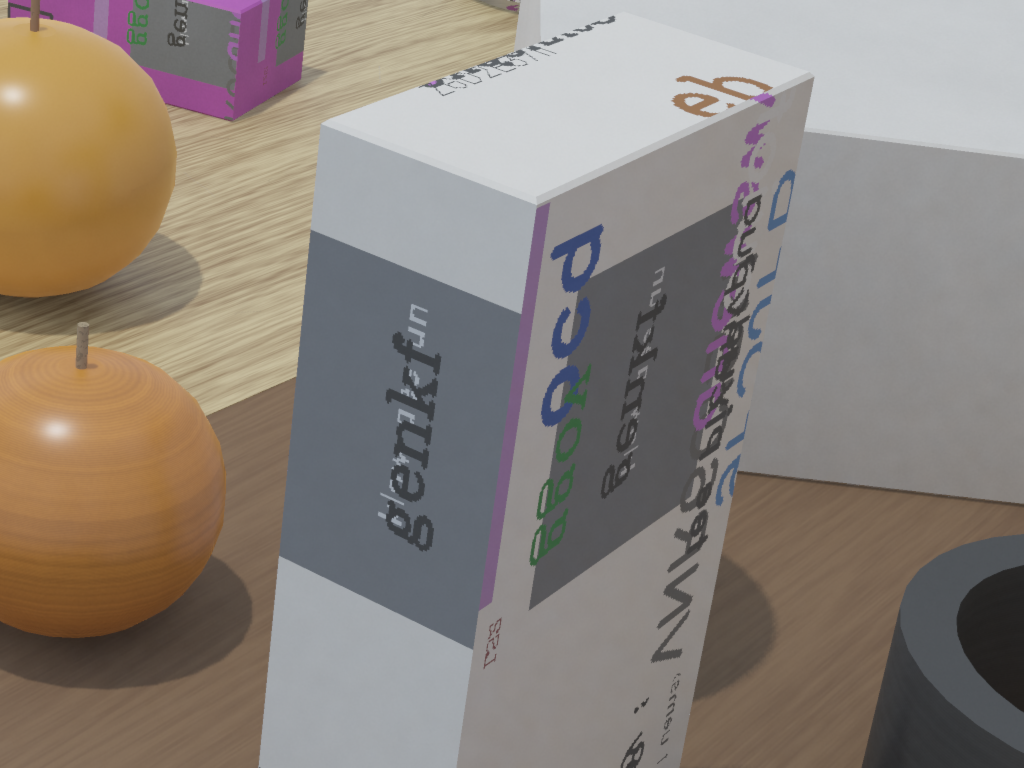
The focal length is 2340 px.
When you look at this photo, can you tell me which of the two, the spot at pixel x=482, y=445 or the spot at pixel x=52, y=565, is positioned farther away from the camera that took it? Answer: The spot at pixel x=52, y=565
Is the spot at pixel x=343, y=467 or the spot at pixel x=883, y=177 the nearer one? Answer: The spot at pixel x=343, y=467
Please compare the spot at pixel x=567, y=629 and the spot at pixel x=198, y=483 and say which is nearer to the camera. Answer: The spot at pixel x=567, y=629
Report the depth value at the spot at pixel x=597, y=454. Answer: 15.1 inches
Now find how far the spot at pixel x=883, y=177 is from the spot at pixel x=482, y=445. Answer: 10.3 inches
